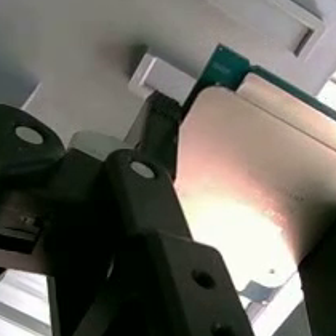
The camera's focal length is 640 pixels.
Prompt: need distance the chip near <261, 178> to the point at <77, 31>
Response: 15.5 cm

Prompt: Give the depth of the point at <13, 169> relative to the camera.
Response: 10.1 cm

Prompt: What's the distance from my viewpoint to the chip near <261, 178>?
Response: 14.6 cm

